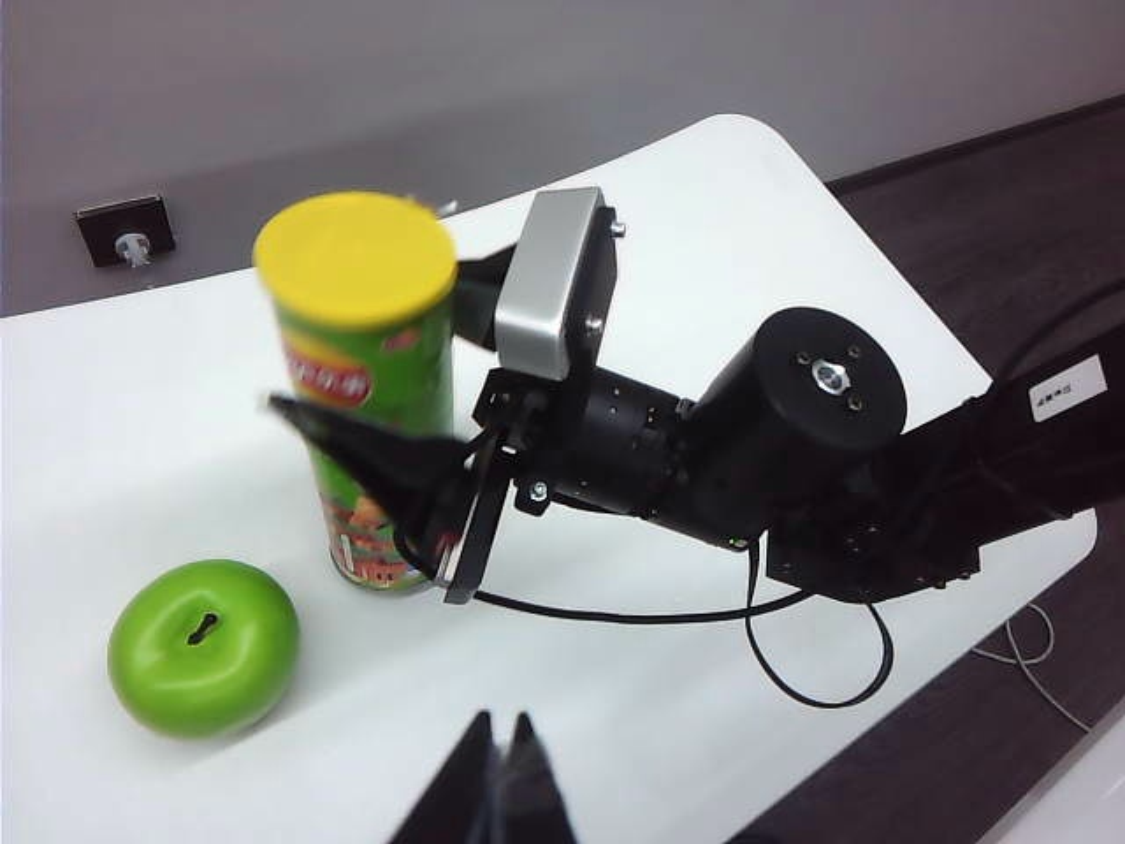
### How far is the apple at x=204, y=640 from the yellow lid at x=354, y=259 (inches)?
about 7.5 inches

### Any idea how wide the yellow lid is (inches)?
about 2.7 inches

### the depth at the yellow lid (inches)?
about 11.0 inches

